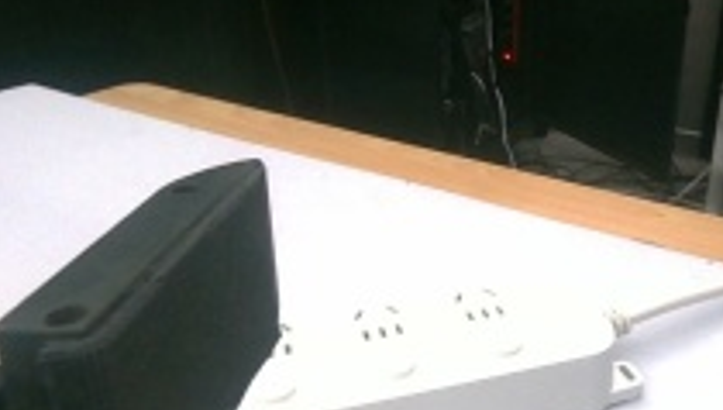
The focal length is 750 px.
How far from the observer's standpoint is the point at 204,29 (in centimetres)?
164.8

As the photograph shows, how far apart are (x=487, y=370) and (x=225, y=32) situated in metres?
1.503

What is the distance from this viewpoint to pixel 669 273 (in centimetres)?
38.0

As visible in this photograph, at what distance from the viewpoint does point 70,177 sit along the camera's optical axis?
0.532m

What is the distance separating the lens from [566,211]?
0.492 meters

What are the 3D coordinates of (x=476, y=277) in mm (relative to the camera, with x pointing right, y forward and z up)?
(61, 388, -37)

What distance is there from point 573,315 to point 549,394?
0.037m

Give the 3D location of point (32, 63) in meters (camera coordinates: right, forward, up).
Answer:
(-0.590, 1.484, 0.263)

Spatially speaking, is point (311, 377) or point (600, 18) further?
point (600, 18)

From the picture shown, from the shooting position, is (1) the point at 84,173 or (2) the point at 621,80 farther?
(2) the point at 621,80

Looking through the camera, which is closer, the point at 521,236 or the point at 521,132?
the point at 521,236

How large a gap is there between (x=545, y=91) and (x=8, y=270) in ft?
6.903

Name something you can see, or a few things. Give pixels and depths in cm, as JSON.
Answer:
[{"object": "power strip", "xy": [432, 377], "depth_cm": 27.4}]

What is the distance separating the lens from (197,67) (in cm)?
170.8

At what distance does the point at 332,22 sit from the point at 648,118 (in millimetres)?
927

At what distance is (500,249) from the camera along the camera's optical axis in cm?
41.5

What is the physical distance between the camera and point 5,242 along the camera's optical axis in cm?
45.1

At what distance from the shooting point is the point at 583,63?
2.169 m
